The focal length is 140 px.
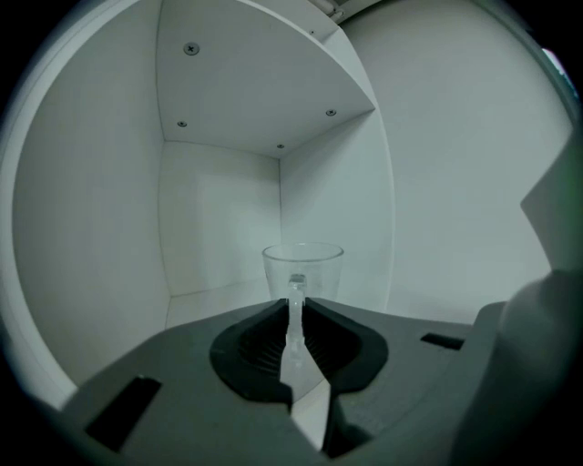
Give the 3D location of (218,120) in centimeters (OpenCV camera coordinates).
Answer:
(-11.5, -17.1, 16.2)

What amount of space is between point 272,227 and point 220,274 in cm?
15.5

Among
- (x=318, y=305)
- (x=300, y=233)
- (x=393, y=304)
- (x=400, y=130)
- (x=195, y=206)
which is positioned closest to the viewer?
(x=318, y=305)

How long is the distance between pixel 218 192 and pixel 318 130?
22.0 centimetres

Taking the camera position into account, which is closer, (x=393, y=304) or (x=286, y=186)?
(x=393, y=304)

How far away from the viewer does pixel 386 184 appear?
15.7cm

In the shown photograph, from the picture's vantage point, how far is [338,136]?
19.8 centimetres

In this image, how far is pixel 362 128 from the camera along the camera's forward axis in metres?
0.166

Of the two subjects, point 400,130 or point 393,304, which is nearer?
point 400,130

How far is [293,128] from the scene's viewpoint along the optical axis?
0.205 meters

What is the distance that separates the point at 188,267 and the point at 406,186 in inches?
14.79

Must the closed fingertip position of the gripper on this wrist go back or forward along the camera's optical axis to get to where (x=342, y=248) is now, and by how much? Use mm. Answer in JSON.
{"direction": "forward", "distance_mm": 106}

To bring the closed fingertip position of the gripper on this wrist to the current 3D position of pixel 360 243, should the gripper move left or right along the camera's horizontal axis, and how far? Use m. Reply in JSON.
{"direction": "right", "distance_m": 0.092}

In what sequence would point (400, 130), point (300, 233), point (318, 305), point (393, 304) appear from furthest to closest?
1. point (300, 233)
2. point (393, 304)
3. point (400, 130)
4. point (318, 305)

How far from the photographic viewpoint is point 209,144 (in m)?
0.219

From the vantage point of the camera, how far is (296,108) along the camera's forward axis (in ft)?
0.516

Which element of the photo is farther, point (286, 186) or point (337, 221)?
point (286, 186)

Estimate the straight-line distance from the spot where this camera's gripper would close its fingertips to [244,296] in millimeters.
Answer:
166

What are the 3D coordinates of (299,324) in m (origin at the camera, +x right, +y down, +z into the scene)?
(0.005, 0.075, 0.098)

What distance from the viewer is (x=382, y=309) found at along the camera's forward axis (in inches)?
6.49

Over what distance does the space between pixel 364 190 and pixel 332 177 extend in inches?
2.51

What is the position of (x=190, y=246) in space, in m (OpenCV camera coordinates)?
(-0.188, 0.027, 0.219)

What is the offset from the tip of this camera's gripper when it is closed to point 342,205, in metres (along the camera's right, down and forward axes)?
(0.072, -0.096, 0.100)

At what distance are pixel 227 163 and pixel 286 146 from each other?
0.423 ft

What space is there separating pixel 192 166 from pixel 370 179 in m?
0.303

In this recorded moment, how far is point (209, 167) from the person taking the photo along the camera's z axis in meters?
0.230

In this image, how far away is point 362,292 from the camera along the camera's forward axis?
0.191m
